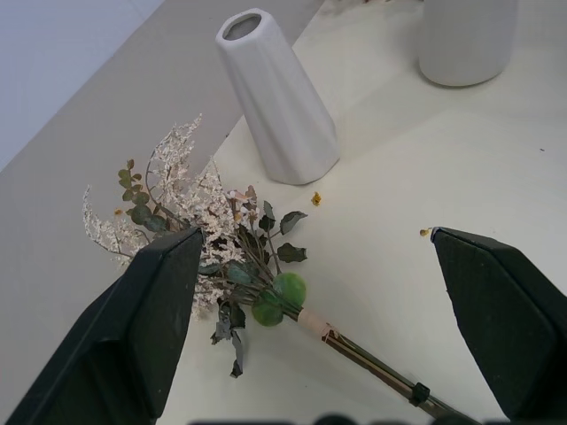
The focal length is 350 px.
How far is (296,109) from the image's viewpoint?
275 mm

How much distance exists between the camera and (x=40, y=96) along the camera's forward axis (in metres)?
0.58

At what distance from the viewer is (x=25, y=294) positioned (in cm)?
39.8

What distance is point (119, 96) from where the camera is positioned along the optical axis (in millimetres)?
552

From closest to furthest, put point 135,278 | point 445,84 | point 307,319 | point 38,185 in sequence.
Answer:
point 135,278 < point 307,319 < point 445,84 < point 38,185

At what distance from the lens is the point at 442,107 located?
1.066 ft

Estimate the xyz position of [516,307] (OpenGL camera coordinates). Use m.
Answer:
(0.046, -0.018, -0.068)

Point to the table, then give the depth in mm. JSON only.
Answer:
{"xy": [315, 198], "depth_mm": 323}

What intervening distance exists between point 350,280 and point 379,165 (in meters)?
0.11

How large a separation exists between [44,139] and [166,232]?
0.45 metres

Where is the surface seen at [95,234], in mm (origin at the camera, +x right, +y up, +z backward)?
(-155, -16, -284)

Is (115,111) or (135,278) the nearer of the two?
(135,278)

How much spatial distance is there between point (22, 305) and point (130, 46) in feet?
1.56

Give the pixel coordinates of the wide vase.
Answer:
[468, 40]

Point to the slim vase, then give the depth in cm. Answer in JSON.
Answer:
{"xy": [279, 98], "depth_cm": 26.2}

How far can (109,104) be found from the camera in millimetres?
552

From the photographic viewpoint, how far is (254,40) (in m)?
0.23

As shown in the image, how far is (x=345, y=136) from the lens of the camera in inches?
13.77

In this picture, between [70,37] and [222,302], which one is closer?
[222,302]

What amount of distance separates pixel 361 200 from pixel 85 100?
1.732ft
